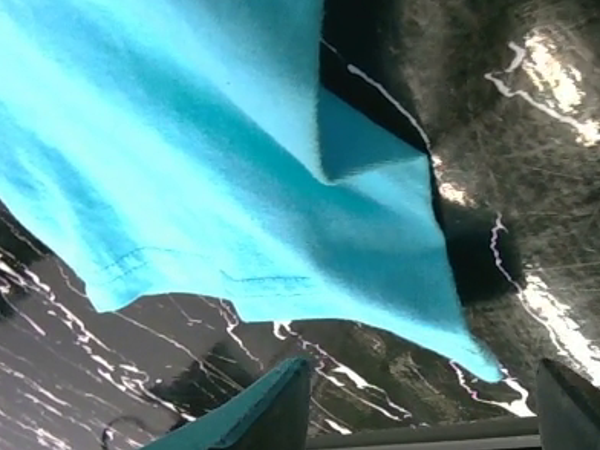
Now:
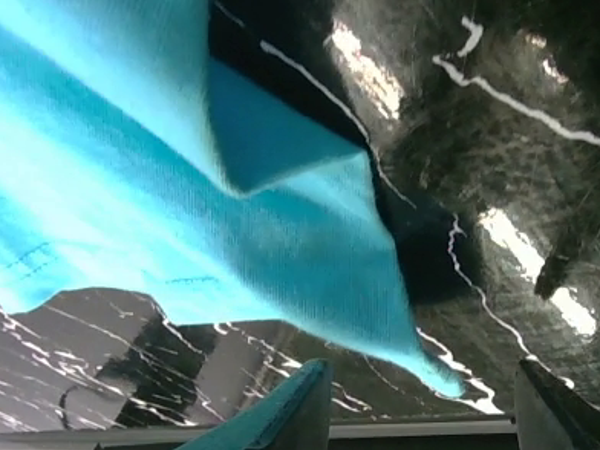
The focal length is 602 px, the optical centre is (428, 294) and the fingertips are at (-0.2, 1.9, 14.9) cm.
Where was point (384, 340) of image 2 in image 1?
[434, 321]
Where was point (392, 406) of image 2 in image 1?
[432, 412]
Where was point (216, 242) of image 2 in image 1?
[297, 232]
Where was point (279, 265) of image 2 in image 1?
[346, 256]
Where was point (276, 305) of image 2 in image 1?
[343, 288]
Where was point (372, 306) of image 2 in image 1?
[425, 292]
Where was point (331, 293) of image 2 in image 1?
[390, 280]
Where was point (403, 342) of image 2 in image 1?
[450, 326]
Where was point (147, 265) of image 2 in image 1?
[226, 266]
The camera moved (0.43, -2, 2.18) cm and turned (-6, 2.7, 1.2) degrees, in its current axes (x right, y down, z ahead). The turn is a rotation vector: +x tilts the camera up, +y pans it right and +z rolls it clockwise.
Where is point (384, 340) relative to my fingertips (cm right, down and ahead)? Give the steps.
Same point in image 1: (434, 321)
Lens distortion: small
With the camera's turn undone = (434, 321) rotated by (6, -2.7, -1.2) degrees = (405, 258)
Disparity in y = 258 - 340 = -82 px
Pixels from centre = 258 - 294 = -36 px
Depth = (focal length × move down - pixels from centre × move ahead) / disparity = (602 × (-2) - (-36) × 2.18) / (-82) = (-1204 - (-78.48)) / (-82) = -1125.52 / (-82) = 13.7 cm
Right of the camera = (x - centre x) × depth / focal length = (384 - 428) × 13.7 / 602 = -1.0 cm
Down from the camera = (y - centre y) × depth / focal length = (340 - 294) × 13.7 / 602 = 1.0 cm
Offset = (right, down, depth) - fingertips = (-1.0, 1.0, 13.7) - (-0.2, 1.9, 14.9) = (-0.8, -0.9, -1.2) cm
Between the fingers? maybe
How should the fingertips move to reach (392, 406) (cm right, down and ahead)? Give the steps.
Same point in image 1: (432, 412)
Lens distortion: small
With the camera's turn undone = (432, 412) rotated by (6, -2.7, -1.2) degrees = (406, 348)
Disparity in y = 348 - 406 = -58 px
Pixels from centre = 348 - 294 = 54 px
Depth = (focal length × move down - pixels from centre × move ahead) / disparity = (602 × (-2) - 54 × 2.18) / (-58) = (-1204 - 117.72) / (-58) = -1321.72 / (-58) = 22.8 cm
Right of the camera = (x - centre x) × depth / focal length = (392 - 428) × 22.8 / 602 = -1.4 cm
Down from the camera = (y - centre y) × depth / focal length = (406 - 294) × 22.8 / 602 = 4.2 cm
Offset = (right, down, depth) - fingertips = (-1.4, 4.2, 22.8) - (-0.2, 1.9, 14.9) = (-1.2, 2.3, 7.9) cm
Between the fingers? no
